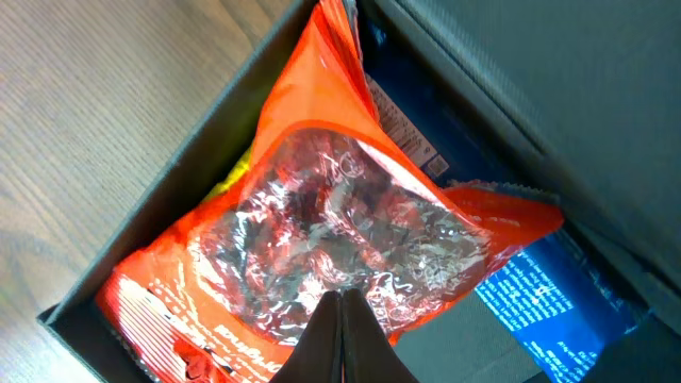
the surface at (345, 167) vs the surface at (61, 29) farther - the surface at (61, 29)
the surface at (394, 323) distance from lens - 4.7 inches
the surface at (317, 233) distance from the surface at (60, 35) - 8.1 inches
the surface at (85, 53) depth value - 7.8 inches
camera-to-surface at (60, 35) distance - 7.8 inches
